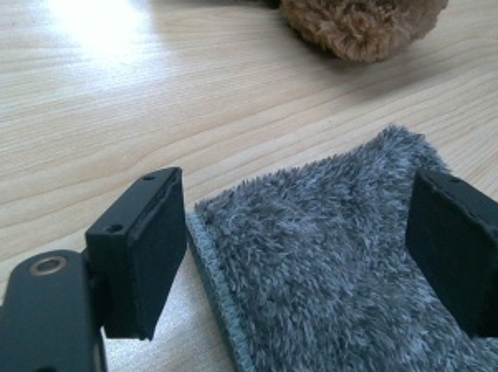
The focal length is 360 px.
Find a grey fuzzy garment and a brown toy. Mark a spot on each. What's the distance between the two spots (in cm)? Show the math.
Grey fuzzy garment: pixel (339, 326), depth ≈ 13.3 cm
Brown toy: pixel (363, 28), depth ≈ 21.4 cm
Offset in the image plane ≈ 15.2 cm
Depth offset = 21.4 - 13.3 = 8.1 cm
Straight-line distance = √(offset in the image plane² + depth offset²) = √(15.2² + 8.1²) = 17.2 cm
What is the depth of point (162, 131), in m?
0.19
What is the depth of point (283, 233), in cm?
13.3
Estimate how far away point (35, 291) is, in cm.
6.3
